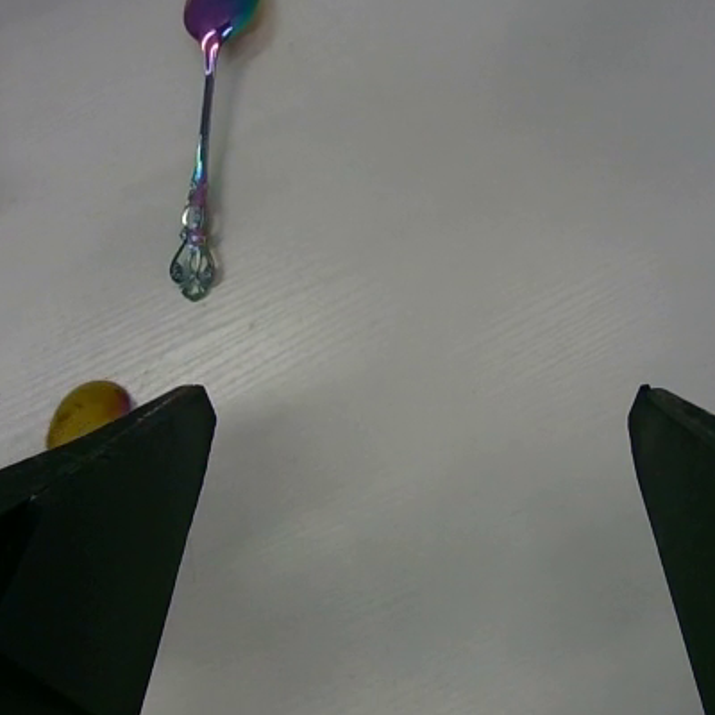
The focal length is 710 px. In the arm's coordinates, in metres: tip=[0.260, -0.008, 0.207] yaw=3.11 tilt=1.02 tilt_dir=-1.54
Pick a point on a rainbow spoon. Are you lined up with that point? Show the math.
Rainbow spoon: at (220, 4)
Spot straight below the gripper: (468, 412)
Error right in the image: about -0.131 m
Error up in the image: about 0.221 m
Image right, in the arm's axes = (cos(yaw), sin(yaw)) = (cos(3.11), sin(3.11)) = (-1.000, 0.032)
Image up, in the arm's axes = (-sin(yaw), cos(yaw)) = (-0.032, -1.000)
Move = error right * image right + error up * image up = -0.131 * (-1.000, 0.032) + 0.221 * (-0.032, -1.000) = (0.124, -0.225) m
Target = tip + move = (0.260, -0.008) + (0.124, -0.225) = (0.384, -0.233) m
Distance to move = sqrt(0.124^2 + (-0.225)^2) = 0.257 m
Lined up (within 0.02 m)? 0.257 >= 0.02, so no
